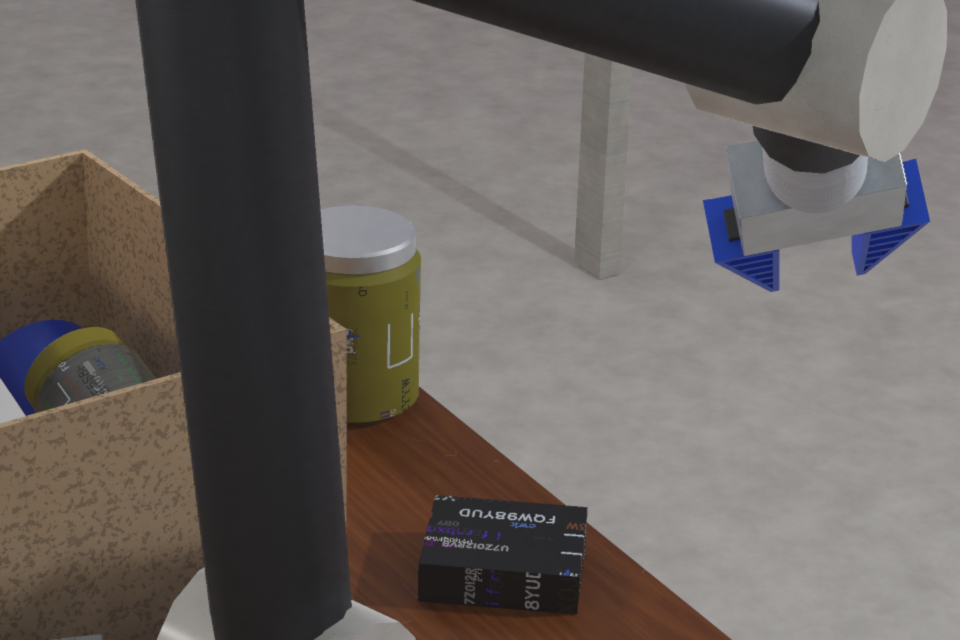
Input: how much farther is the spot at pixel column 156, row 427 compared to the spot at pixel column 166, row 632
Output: Around 25 cm
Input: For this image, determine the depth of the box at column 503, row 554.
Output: Around 121 cm
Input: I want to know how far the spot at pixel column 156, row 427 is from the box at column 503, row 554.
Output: Around 23 cm
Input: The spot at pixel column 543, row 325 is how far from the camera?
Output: Around 307 cm
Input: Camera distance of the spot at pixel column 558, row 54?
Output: Around 412 cm
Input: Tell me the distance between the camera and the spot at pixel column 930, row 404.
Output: Around 289 cm
